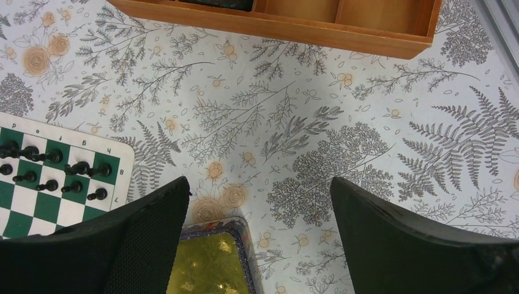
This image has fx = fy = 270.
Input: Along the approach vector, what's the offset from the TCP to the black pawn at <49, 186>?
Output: ~108mm
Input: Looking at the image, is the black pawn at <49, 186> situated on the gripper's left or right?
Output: Left
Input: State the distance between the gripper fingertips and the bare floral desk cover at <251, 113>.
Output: ~182mm
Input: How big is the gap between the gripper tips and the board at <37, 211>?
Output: ~384mm
